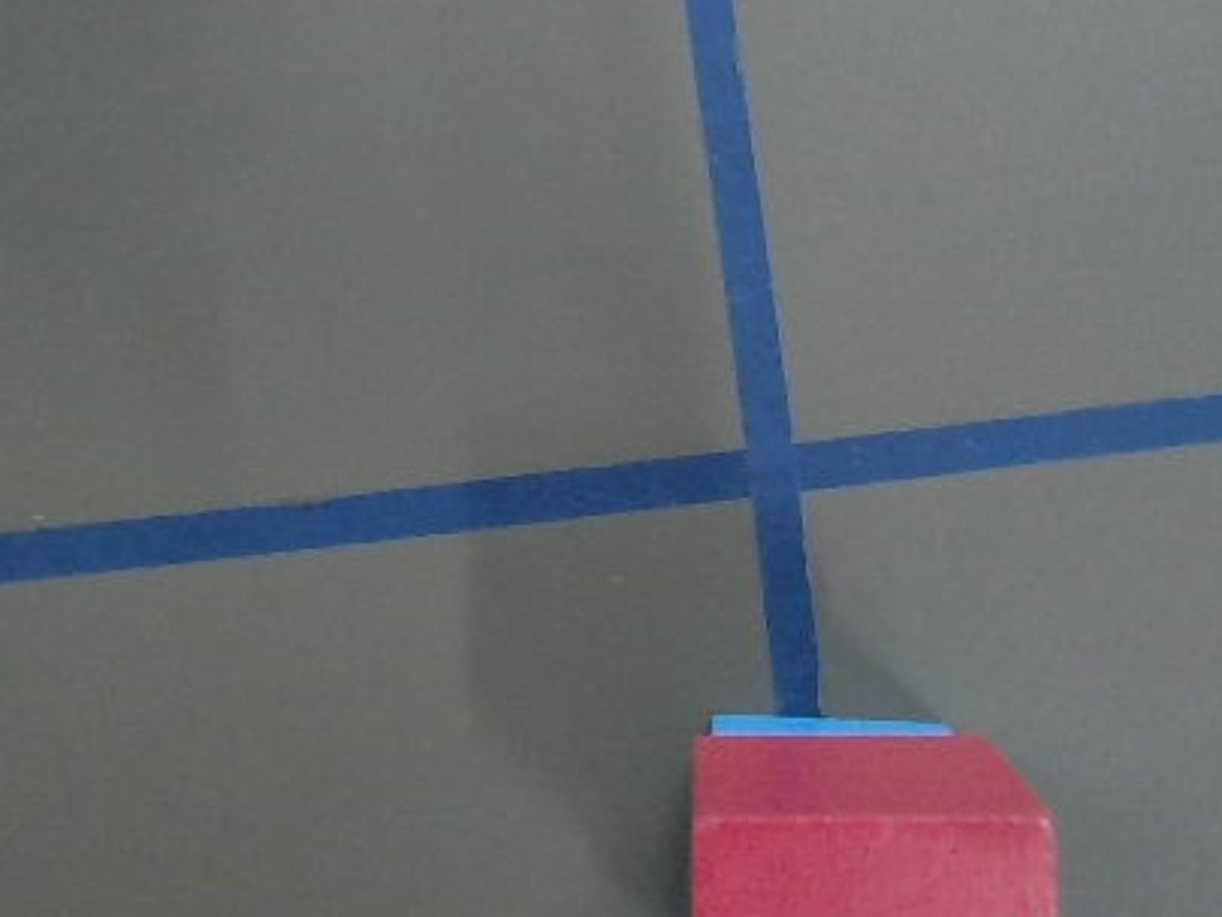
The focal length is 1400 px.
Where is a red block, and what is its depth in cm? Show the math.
Location: (864, 864)
Opposite edges: (695, 867), (1054, 867)
Span in pixels = 1054 - 695 = 359 px
Actual span ≈ 4.9 cm
Depth = focal length × actual span / span in pixels = 1400 × 4.9 / 359 = 19.1 cm
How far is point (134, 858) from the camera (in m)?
0.279
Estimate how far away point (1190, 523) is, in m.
0.289
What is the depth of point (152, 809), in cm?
27.9
